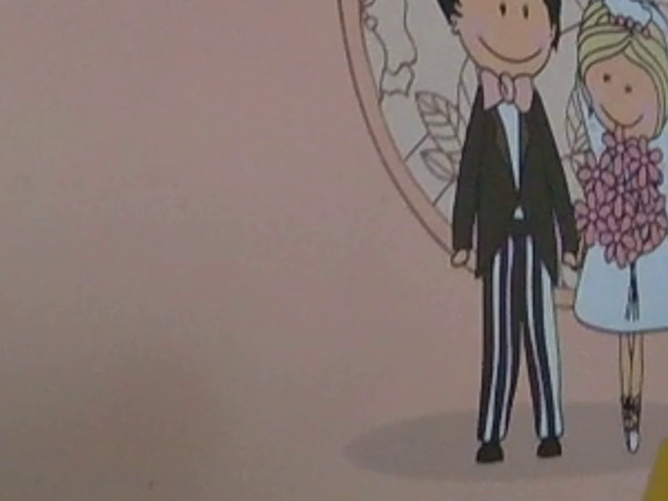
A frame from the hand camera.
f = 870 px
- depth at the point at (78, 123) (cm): 11.0
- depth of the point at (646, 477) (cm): 18.0
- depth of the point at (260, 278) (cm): 12.7
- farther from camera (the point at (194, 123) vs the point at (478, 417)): point at (478, 417)
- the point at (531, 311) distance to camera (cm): 16.3
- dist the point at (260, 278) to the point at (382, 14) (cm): 5.0
